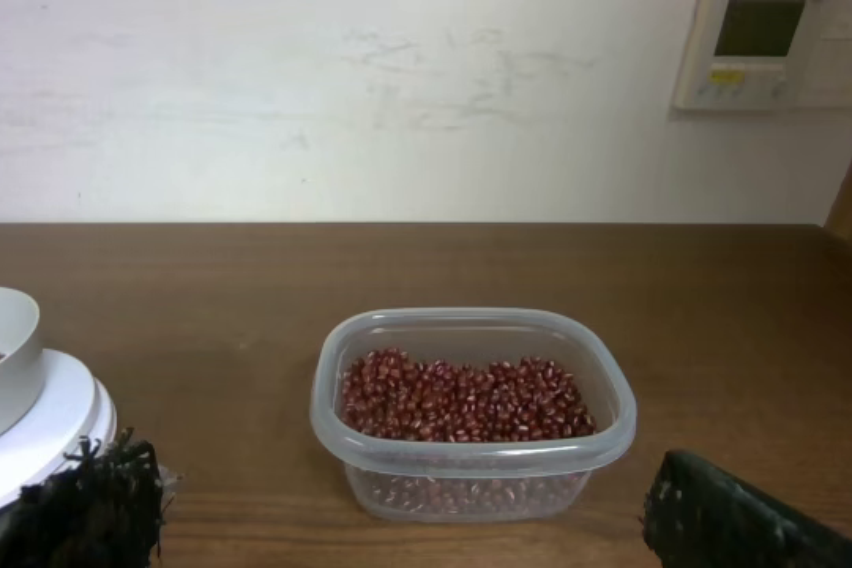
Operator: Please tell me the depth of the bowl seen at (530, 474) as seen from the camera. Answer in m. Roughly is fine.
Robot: 0.23 m
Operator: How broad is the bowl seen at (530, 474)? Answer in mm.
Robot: 155 mm
